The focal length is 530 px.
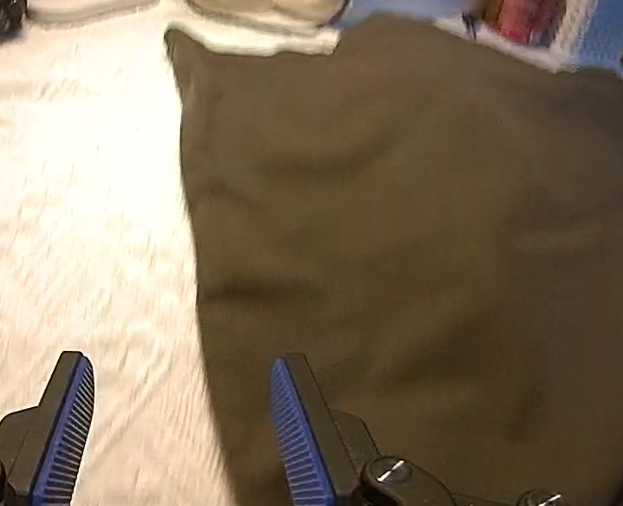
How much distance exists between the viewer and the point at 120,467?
14.4 cm

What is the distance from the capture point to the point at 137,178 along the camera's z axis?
0.713ft

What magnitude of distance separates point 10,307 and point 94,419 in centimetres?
5.3

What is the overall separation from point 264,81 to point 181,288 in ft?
0.42

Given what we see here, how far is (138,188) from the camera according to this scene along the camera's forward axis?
0.21 meters

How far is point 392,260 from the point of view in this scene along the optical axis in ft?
0.69

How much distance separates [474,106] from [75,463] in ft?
0.77

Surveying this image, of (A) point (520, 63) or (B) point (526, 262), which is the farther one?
(A) point (520, 63)

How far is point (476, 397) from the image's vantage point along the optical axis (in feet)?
0.60

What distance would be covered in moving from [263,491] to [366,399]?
45 mm

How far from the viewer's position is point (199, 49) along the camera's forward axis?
284mm

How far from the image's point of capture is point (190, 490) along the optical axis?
0.15m

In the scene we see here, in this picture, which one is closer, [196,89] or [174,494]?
[174,494]

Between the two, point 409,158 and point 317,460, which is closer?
point 317,460

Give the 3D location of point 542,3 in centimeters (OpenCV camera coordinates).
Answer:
(20.5, -19.9, 38.2)

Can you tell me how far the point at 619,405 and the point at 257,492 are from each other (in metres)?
0.15

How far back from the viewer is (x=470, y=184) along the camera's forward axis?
0.23m

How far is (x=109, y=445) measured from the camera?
0.15 m

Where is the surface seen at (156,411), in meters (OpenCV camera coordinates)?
(-0.047, 0.051, 0.158)

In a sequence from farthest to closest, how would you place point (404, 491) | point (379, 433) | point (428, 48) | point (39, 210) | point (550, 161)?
point (428, 48), point (550, 161), point (39, 210), point (379, 433), point (404, 491)

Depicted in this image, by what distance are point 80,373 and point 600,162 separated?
31.2cm

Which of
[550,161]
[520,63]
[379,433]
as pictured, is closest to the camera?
[379,433]

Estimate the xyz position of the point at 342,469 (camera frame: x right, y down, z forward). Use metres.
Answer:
(0.006, 0.035, 0.083)
